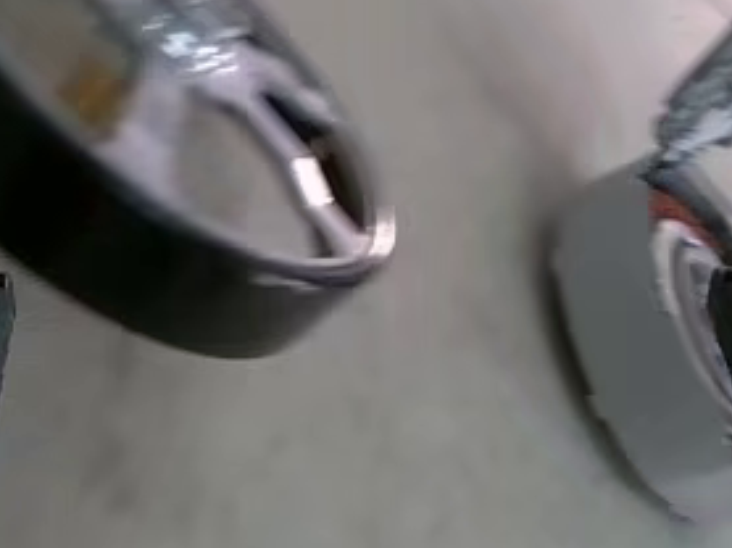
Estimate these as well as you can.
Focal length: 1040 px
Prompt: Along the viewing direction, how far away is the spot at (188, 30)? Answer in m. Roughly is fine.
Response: 0.16

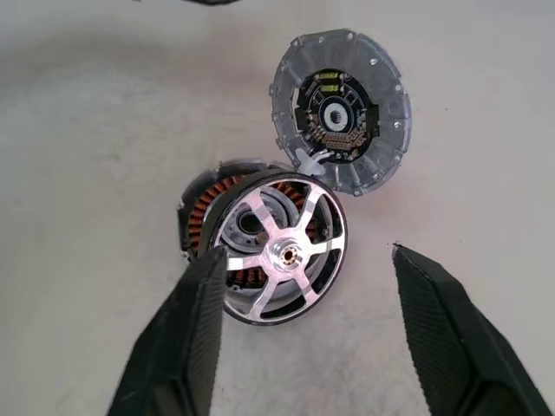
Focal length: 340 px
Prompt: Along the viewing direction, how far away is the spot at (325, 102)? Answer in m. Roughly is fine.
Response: 0.19

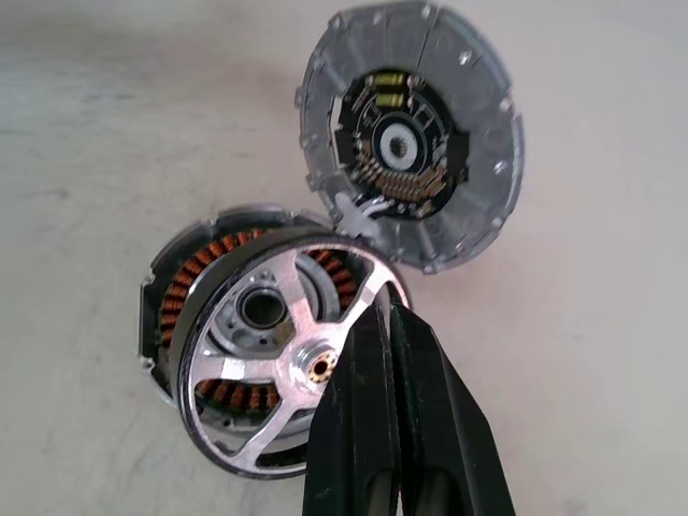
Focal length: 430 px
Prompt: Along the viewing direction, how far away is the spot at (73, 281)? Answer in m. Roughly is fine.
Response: 0.18

